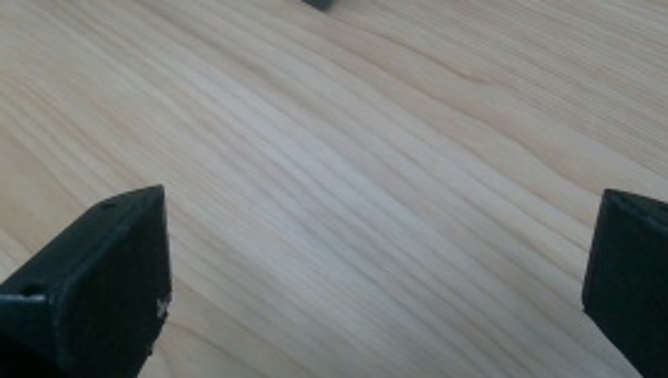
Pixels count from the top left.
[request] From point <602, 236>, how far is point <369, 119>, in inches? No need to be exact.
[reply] In the real scene, point <602, 236> and point <369, 119> are separated by 4 in, point to point.
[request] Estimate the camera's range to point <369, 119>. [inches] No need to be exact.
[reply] In this image, the depth of point <369, 119> is roughly 7 in.
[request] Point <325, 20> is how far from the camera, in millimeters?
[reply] Point <325, 20> is at a depth of 203 mm.
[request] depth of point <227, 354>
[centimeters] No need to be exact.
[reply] Point <227, 354> sits 13 cm from the camera.
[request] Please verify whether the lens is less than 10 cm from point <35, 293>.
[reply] yes
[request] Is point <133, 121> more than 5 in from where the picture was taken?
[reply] yes
